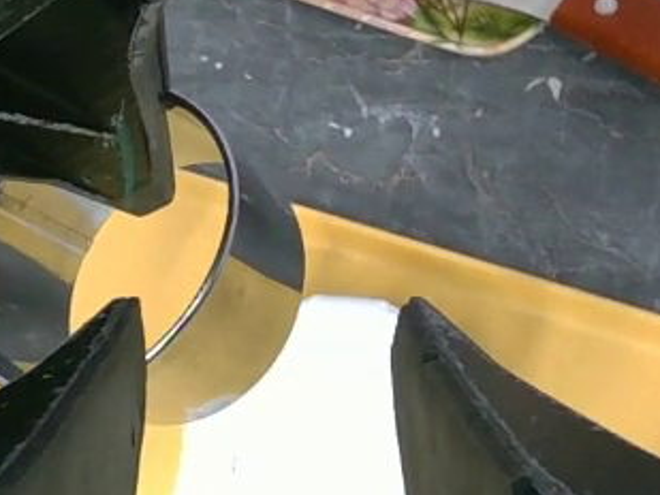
The range from the camera to point 646,410 is 27.5 cm.
From point 562,180 to point 54,120 it is 18.1 cm.
The z-distance from the camera to point 54,120 is 18.0 cm.
